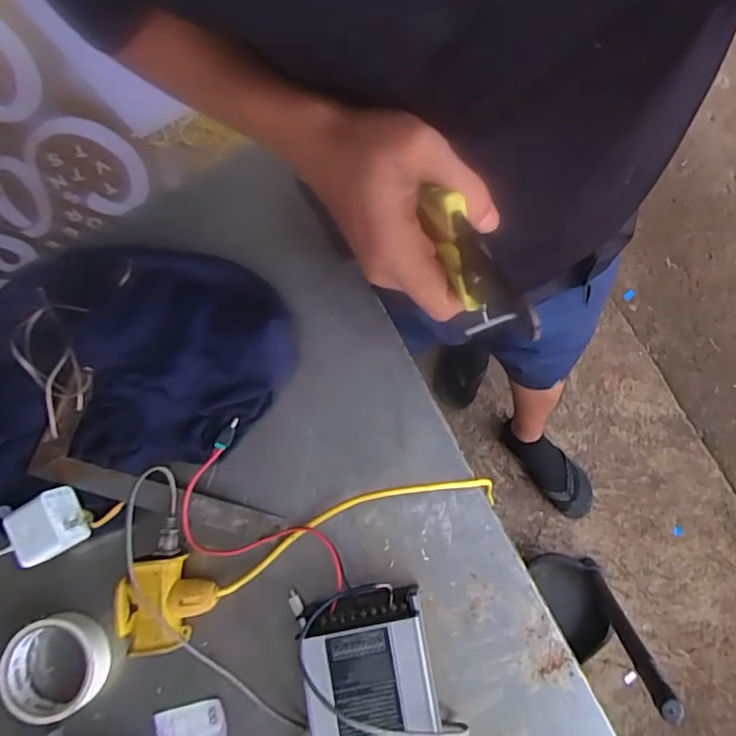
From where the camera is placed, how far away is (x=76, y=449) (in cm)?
57.7

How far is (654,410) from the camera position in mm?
1219

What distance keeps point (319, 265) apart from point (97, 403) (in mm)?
257

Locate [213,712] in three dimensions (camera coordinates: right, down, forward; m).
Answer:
(-0.143, 0.330, 0.556)

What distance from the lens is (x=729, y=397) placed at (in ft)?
3.957

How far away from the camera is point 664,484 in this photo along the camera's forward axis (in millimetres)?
1190

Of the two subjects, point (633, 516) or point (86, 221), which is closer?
point (633, 516)

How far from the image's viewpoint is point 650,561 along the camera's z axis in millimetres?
1176

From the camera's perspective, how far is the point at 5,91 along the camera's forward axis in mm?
1125

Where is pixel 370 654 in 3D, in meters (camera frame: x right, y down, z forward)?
(0.006, 0.251, 0.486)

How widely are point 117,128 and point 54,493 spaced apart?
0.991 m

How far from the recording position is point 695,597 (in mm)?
1148

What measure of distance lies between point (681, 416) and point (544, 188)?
1.146 metres

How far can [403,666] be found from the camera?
0.481 meters

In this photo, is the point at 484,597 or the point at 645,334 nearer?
the point at 484,597

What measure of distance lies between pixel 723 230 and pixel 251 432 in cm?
128.6

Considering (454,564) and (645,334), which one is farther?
(645,334)

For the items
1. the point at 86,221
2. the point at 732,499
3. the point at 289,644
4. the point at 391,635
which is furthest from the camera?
the point at 86,221

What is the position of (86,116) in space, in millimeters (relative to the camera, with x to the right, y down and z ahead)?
(-580, -531, 1241)

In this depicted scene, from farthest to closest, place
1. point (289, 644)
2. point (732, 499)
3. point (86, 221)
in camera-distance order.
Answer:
point (86, 221) > point (732, 499) > point (289, 644)

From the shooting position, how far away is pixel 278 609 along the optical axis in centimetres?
54.8

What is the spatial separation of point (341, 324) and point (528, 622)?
0.348 m

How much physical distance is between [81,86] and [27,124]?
13.0cm
